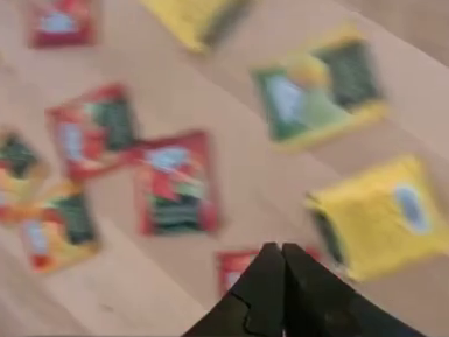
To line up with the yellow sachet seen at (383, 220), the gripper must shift right.
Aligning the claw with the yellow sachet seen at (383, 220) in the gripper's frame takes 3.0 inches to the right and 1.7 inches down.
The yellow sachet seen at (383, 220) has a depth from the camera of 9.7 inches.
